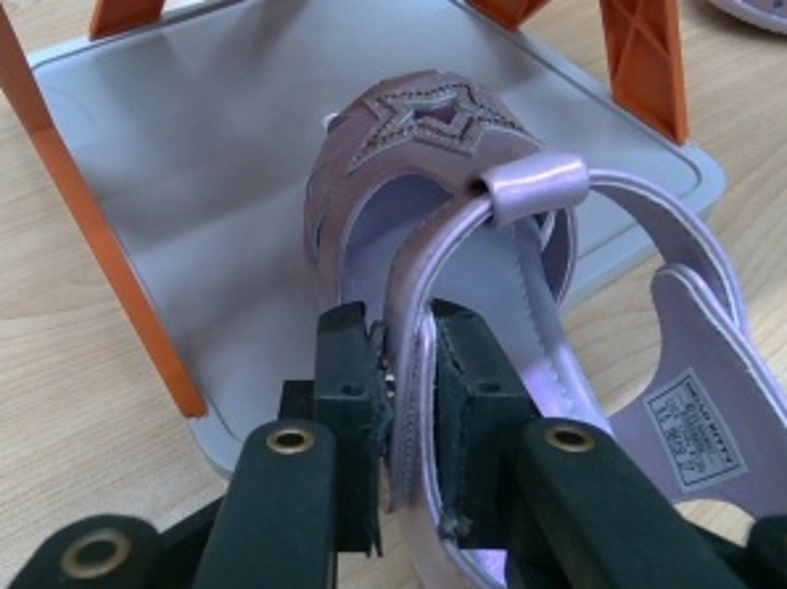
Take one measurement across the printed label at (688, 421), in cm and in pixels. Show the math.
Physical size: about 2.1 cm
Edges: (670, 383), (716, 481)
Size in the image = sqrt((716 - 670)^2 + (481 - 383)^2) = 108 px
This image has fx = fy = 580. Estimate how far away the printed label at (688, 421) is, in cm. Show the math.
Distance from the camera = focal length * physical size / size in the image = 580 * 2.1 / 108 = 11.3 cm
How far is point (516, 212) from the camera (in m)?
0.092
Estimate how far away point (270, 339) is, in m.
0.199
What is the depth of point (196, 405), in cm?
17.9
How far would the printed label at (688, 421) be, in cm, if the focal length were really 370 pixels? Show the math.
Distance from the camera = focal length * physical size / size in the image = 370 * 2.1 / 108 = 7.2 cm
